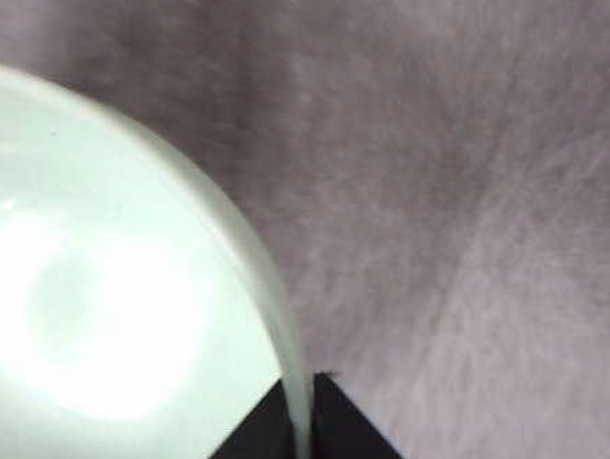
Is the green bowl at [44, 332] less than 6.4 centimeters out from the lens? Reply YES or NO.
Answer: NO.
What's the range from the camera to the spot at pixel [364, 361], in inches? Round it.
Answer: 7 inches.
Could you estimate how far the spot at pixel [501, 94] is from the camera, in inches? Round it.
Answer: 7 inches.
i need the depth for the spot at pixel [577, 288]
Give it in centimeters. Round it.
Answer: 17 centimeters.
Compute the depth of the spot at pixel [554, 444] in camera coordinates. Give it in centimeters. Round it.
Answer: 17 centimeters.
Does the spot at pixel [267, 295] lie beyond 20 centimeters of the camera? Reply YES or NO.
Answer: NO.
